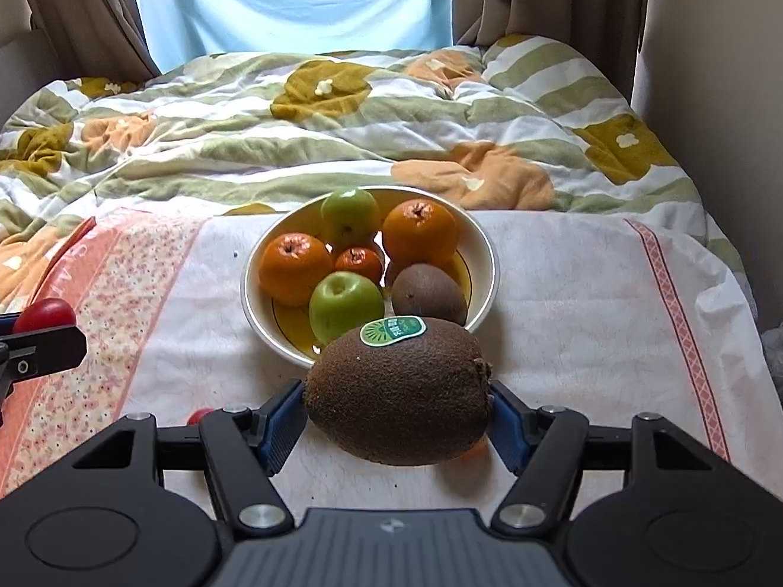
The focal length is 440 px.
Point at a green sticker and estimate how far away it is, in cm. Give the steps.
Position in the image: (382, 332)
Edge pixels: (360, 337), (424, 322)
Size in the image = √((424 - 360)² + (337 - 322)²) = 66 px
Real size ≈ 1.9 cm
Depth = focal length × real size / size in the image = 440 × 1.9 / 66 = 12.7 cm
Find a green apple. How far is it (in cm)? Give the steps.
Position in the image: (346, 300)
Edge pixels: (309, 318), (376, 285)
Size in the image = √((376 - 309)² + (318 - 285)²) = 75 px
Real size ≈ 5.0 cm
Depth = focal length × real size / size in the image = 440 × 5.0 / 75 = 29.3 cm
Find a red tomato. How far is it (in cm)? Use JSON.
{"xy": [50, 313], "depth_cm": 14.7}
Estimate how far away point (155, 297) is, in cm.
37.4
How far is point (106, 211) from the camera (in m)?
0.82
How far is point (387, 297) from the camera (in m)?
0.36
